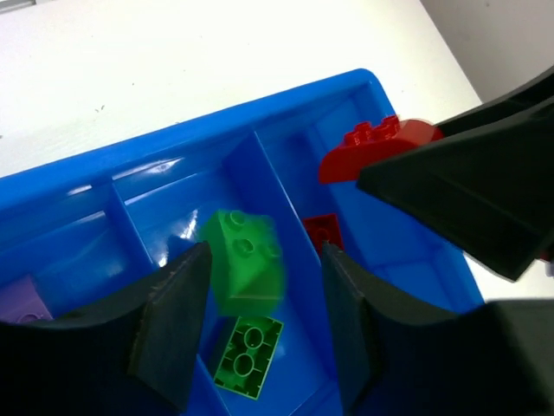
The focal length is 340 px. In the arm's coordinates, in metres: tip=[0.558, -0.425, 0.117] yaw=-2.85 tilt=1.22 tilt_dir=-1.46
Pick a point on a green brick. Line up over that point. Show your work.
Green brick: pixel (247, 264)
Where the gripper would land: (229, 265)
Error right in the image ≈ 0.012 m
Error up in the image ≈ 0.001 m
Image right, in the arm's axes = (cos(yaw), sin(yaw)) = (cos(-2.85), sin(-2.85)) = (-0.958, -0.287)
Image up, in the arm's axes = (-sin(yaw), cos(yaw)) = (0.287, -0.958)
Move = error right * image right + error up * image up = 0.012 * (-0.958, -0.287) + 0.001 * (0.287, -0.958) = (-0.011, -0.004) m
Target = tip + move = (0.558, -0.425) + (-0.011, -0.004) = (0.547, -0.429) m
Distance to move = sqrt((-0.011)^2 + (-0.004)^2) = 0.012 m
Lined up before the move (within 0.02 m)? 0.012 < 0.02, so yes
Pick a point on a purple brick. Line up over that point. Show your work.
Purple brick: pixel (22, 305)
Where the gripper would land: (229, 265)
Error right in the image ≈ -0.095 m
Error up in the image ≈ -0.022 m
Image right, in the arm's axes = (cos(yaw), sin(yaw)) = (cos(-2.85), sin(-2.85)) = (-0.958, -0.287)
Image up, in the arm's axes = (-sin(yaw), cos(yaw)) = (0.287, -0.958)
Move = error right * image right + error up * image up = -0.095 * (-0.958, -0.287) + (-0.022) * (0.287, -0.958) = (0.085, 0.048) m
Target = tip + move = (0.558, -0.425) + (0.085, 0.048) = (0.643, -0.377) m
Distance to move = sqrt(0.085^2 + 0.048^2) = 0.098 m
Lined up before the move (within 0.02 m)? 0.098 >= 0.02, so no
